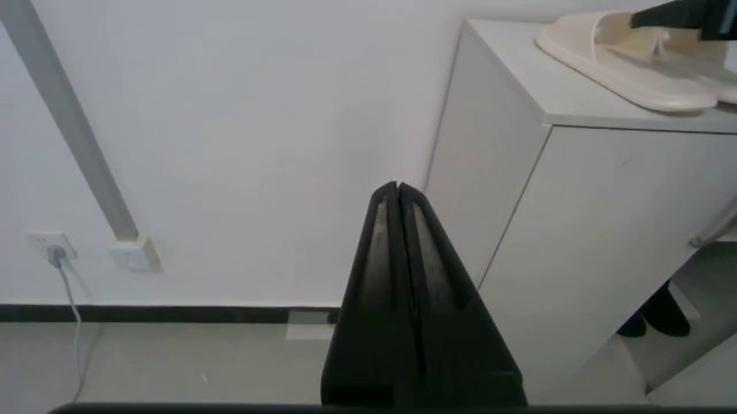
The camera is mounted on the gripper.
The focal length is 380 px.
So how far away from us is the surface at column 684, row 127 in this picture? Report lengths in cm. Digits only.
26.4

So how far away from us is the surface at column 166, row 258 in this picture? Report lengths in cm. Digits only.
64.0

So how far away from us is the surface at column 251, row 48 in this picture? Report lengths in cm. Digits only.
43.5

